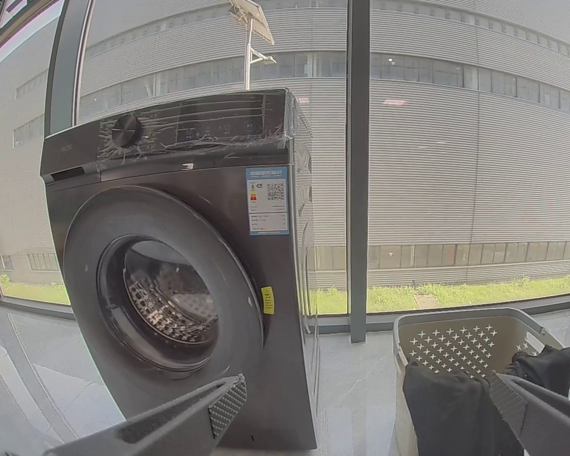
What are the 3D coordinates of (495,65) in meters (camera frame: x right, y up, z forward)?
(0.858, 0.759, 0.799)

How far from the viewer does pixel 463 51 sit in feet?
2.684

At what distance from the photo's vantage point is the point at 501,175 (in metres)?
0.898

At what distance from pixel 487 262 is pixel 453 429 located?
3.279 ft

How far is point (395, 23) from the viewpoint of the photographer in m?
0.850

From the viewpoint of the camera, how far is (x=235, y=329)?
0.457 meters

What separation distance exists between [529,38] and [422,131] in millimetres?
780

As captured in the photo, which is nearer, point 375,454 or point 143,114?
point 143,114

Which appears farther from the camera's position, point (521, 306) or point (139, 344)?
point (521, 306)

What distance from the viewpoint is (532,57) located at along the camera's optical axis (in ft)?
2.426

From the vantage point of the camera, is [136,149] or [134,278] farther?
[134,278]

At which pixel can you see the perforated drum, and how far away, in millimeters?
[158,303], 598 millimeters

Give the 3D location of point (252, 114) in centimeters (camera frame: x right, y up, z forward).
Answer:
(-5.7, 18.0, 41.2)

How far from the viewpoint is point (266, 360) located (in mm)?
502

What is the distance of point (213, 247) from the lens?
42.4 cm

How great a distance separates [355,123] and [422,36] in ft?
1.715

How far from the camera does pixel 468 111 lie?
87.8cm

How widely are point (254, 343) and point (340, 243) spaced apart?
2.331ft
